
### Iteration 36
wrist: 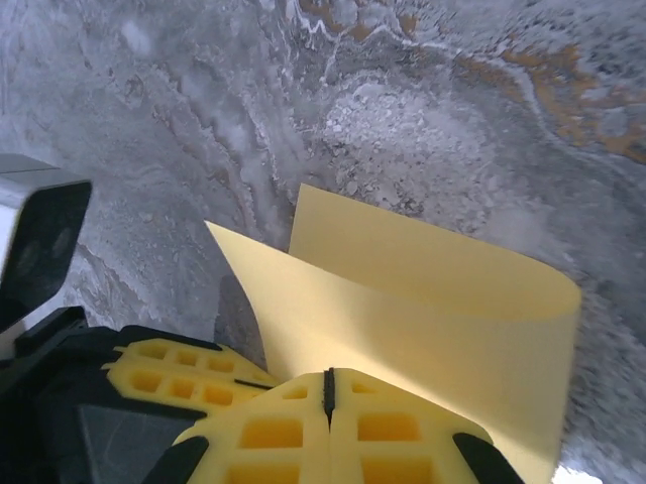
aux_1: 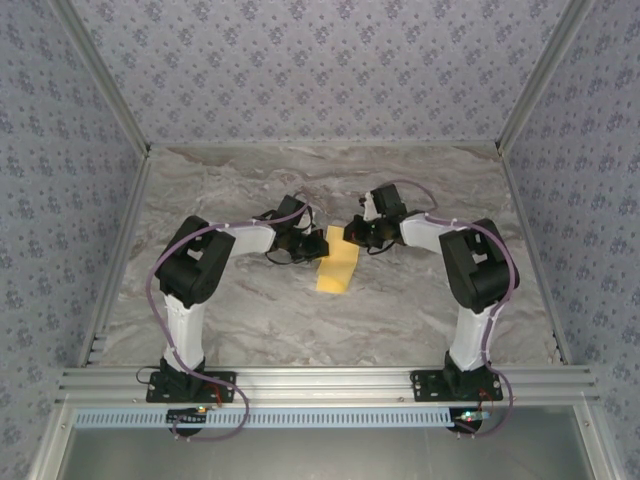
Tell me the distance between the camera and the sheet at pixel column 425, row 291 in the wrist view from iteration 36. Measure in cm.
10.3 cm

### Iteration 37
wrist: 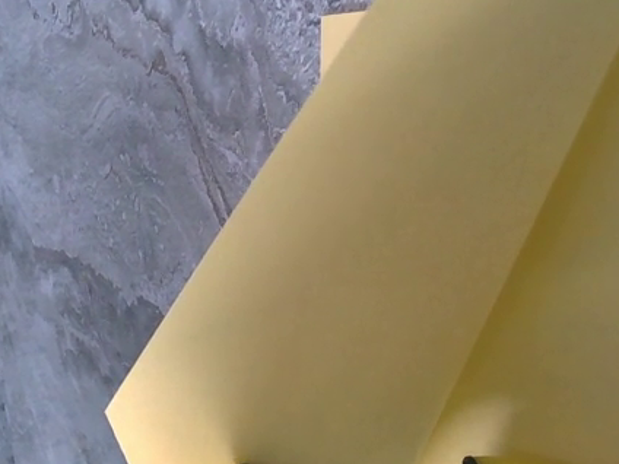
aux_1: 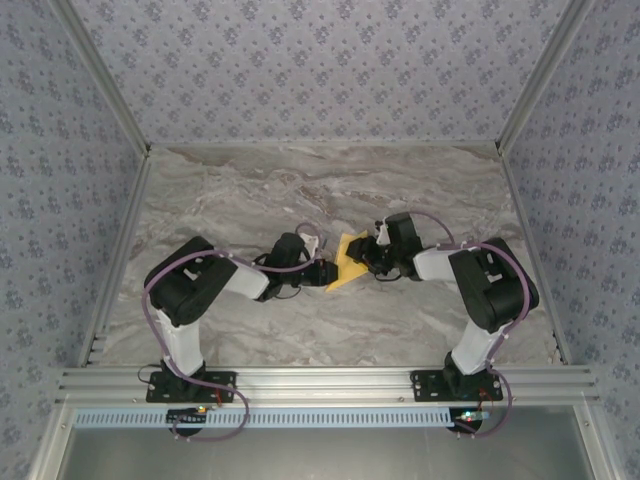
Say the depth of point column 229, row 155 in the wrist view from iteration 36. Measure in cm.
15.7 cm

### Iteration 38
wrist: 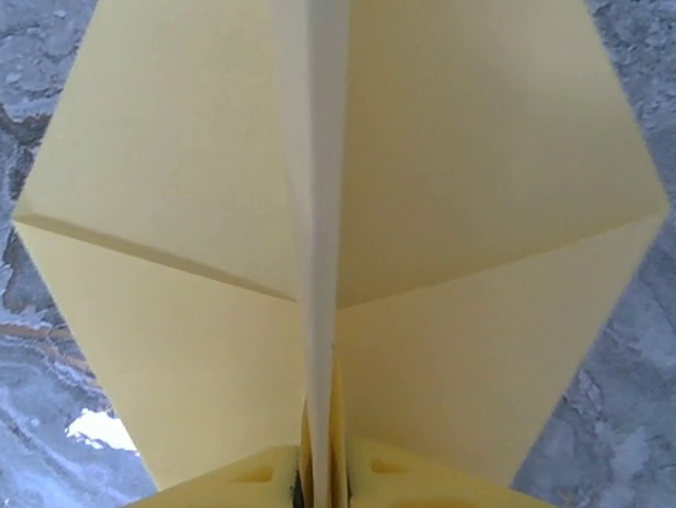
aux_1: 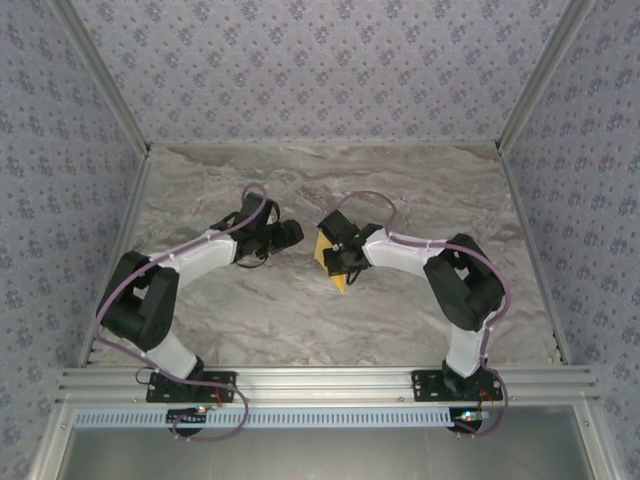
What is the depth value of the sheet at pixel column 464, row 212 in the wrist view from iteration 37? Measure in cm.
7.6 cm
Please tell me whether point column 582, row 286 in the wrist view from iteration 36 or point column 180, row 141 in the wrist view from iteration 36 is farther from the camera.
point column 180, row 141 in the wrist view from iteration 36
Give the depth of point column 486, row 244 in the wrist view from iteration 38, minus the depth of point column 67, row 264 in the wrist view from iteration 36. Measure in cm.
-4.6 cm
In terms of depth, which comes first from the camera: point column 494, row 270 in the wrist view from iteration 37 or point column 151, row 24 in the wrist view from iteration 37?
point column 494, row 270 in the wrist view from iteration 37
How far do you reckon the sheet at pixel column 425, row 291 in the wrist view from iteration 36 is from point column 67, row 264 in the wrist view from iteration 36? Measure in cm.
12.6 cm
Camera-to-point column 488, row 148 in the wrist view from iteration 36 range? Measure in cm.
9.3 cm
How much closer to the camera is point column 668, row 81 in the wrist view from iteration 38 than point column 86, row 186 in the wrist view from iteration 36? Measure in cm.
3.8 cm
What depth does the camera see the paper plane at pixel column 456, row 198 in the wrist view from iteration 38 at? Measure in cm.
9.5 cm
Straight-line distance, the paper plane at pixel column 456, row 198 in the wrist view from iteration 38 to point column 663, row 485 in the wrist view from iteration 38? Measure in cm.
6.3 cm
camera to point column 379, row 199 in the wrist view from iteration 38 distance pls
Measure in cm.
9.5 cm
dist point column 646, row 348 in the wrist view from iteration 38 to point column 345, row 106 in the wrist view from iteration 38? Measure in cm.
6.6 cm
